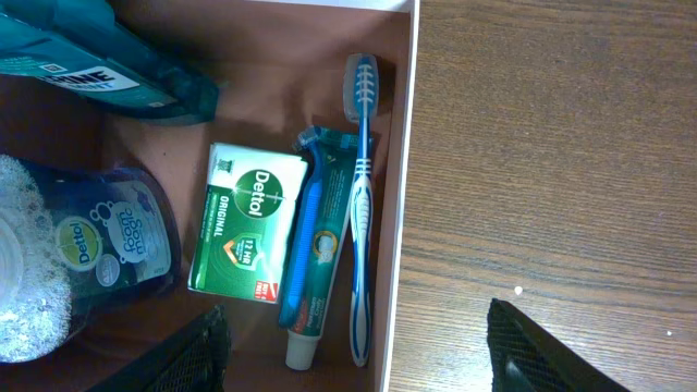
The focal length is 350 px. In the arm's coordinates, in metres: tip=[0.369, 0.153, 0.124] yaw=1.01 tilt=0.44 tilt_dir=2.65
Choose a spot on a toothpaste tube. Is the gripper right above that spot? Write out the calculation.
Toothpaste tube: pixel (338, 143)
Going straight down, the gripper lands at: (353, 252)
Offset right in the image ≈ -0.010 m
Offset up in the image ≈ 0.067 m
Image right, in the arm's axes = (cos(yaw), sin(yaw)) = (cos(1.01), sin(1.01)) = (0.532, 0.847)
Image up, in the arm's axes = (-sin(yaw), cos(yaw)) = (-0.847, 0.532)
Move = offset right × image right + offset up × image up = -0.010 × (0.532, 0.847) + 0.067 × (-0.847, 0.532) = (-0.062, 0.027) m
Target = tip + move = (0.369, 0.153) + (-0.062, 0.027) = (0.307, 0.180) m
Length of the move = √((-0.062)² + 0.027²) = 0.068 m
Lined up (within 0.02 m)? 0.068 ≥ 0.02, so no
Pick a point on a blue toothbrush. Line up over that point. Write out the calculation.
Blue toothbrush: pixel (362, 64)
Going straight down, the gripper lands at: (353, 252)
Offset right in the image ≈ 0.004 m
Offset up in the image ≈ 0.106 m
Image right, in the arm's axes = (cos(yaw), sin(yaw)) = (cos(1.01), sin(1.01)) = (0.532, 0.847)
Image up, in the arm's axes = (-sin(yaw), cos(yaw)) = (-0.847, 0.532)
Move = offset right × image right + offset up × image up = 0.004 × (0.532, 0.847) + 0.106 × (-0.847, 0.532) = (-0.088, 0.060) m
Target = tip + move = (0.369, 0.153) + (-0.088, 0.060) = (0.281, 0.213) m
Length of the move = √((-0.088)² + 0.060²) = 0.107 m
Lined up before the move (within 0.02 m)? 0.107 ≥ 0.02, so no
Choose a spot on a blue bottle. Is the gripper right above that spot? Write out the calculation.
Blue bottle: pixel (66, 45)
Going straight down, the gripper lands at: (353, 252)
Offset right in the image ≈ -0.093 m
Offset up in the image ≈ 0.084 m
Image right, in the arm's axes = (cos(yaw), sin(yaw)) = (cos(1.01), sin(1.01)) = (0.532, 0.847)
Image up, in the arm's axes = (-sin(yaw), cos(yaw)) = (-0.847, 0.532)
Move = offset right × image right + offset up × image up = -0.093 × (0.532, 0.847) + 0.084 × (-0.847, 0.532) = (-0.121, -0.034) m
Target = tip + move = (0.369, 0.153) + (-0.121, -0.034) = (0.248, 0.119) m
Length of the move = √((-0.121)² + (-0.034)²) = 0.126 m
Lined up (within 0.02 m)? 0.126 ≥ 0.02, so no
